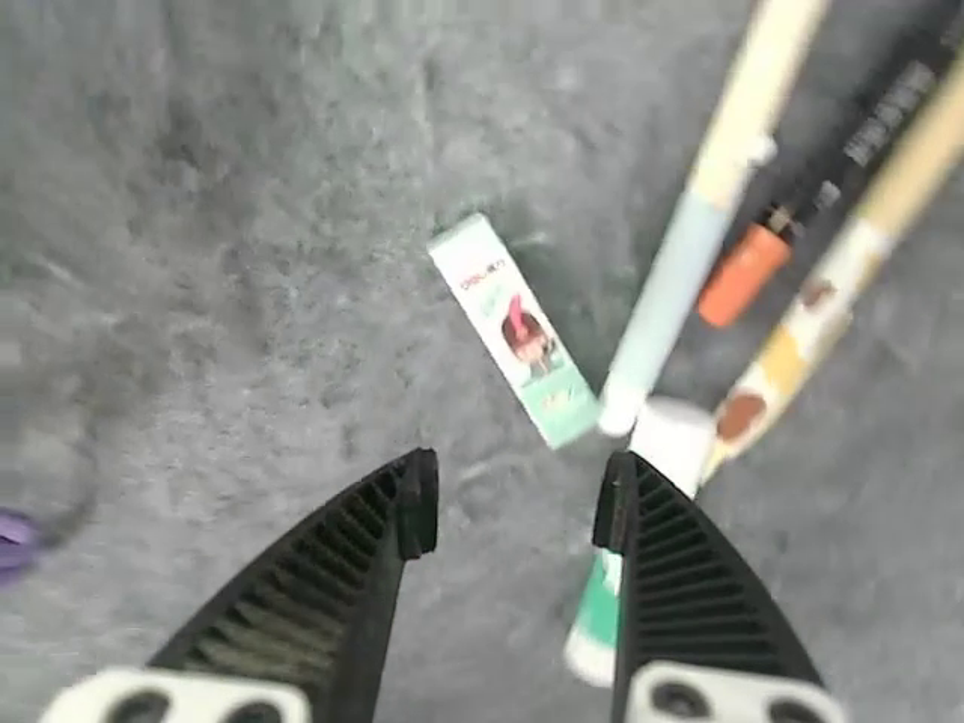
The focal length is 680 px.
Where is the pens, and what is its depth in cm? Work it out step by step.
Position in the image: (726, 167)
Edges: (678, 201), (731, 222)
Apparent size = sqrt((731 - 678)**2 + (222 - 201)**2) = 57 px
Actual size ~ 1.5 cm
Distance from the camera = focal length * actual size / apparent size = 680 * 1.5 / 57 = 17.9 cm
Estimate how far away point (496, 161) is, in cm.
17.4
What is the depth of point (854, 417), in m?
0.196
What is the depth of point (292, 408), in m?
0.189
